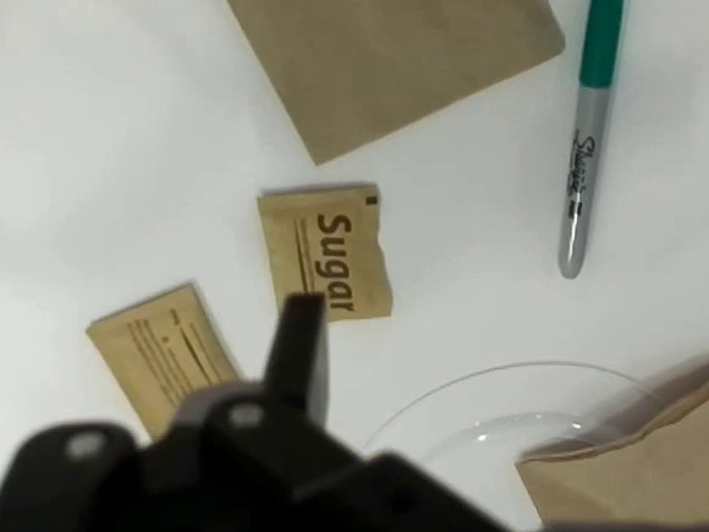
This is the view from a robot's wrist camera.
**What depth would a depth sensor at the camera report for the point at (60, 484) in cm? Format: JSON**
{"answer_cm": 10.3}

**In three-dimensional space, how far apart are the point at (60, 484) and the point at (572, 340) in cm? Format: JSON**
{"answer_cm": 32.6}

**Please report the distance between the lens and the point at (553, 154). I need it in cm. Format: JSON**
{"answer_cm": 35.7}

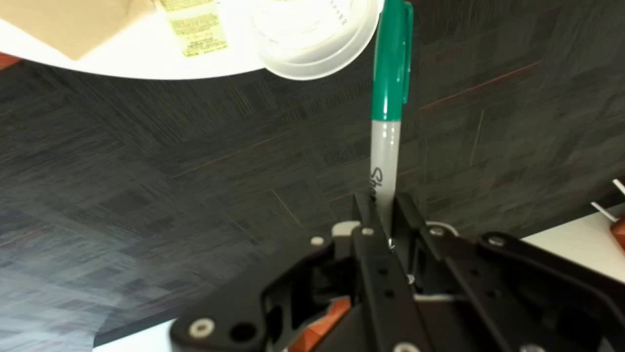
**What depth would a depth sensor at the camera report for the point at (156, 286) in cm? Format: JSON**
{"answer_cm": 266.6}

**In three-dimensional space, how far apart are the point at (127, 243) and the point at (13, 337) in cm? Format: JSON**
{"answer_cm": 162.8}

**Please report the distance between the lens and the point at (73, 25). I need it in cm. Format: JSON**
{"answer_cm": 28.5}

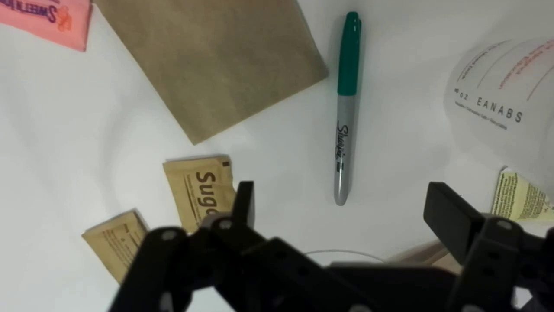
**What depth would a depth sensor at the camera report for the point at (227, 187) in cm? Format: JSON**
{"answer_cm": 23.7}

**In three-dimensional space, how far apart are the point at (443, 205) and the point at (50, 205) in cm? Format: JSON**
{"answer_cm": 26.4}

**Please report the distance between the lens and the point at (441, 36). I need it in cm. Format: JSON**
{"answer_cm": 20.7}

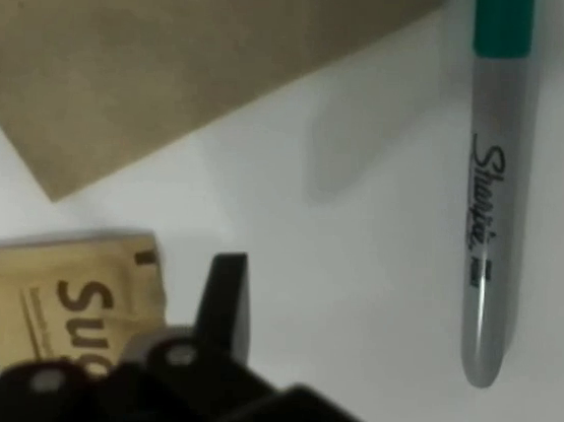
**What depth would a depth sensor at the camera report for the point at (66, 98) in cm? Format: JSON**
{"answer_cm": 17.3}

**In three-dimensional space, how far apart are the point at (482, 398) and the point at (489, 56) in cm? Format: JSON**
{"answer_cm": 9.4}

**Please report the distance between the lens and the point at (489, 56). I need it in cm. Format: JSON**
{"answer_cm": 16.2}

